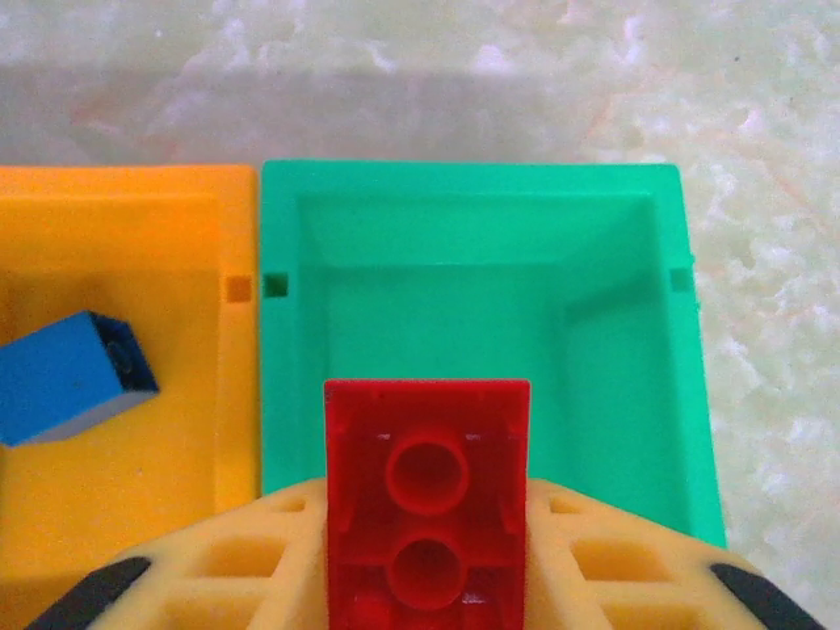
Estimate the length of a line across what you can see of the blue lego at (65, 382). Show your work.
True span ≈ 3.8 cm
Edge pixels: (41, 330), (86, 428)
Apparent span = √((86 − 41)² + (428 − 330)²) = 108 px
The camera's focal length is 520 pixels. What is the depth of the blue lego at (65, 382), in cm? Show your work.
Depth = focal length × true span ÷ apparent span = 520 × 3.8 ÷ 108 = 18.3 cm
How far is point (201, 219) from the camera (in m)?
0.15
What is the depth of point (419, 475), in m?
0.09
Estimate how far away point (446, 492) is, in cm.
8.3
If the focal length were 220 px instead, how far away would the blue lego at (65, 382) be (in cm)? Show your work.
Depth = focal length × true span ÷ apparent span = 220 × 3.8 ÷ 108 = 7.7 cm
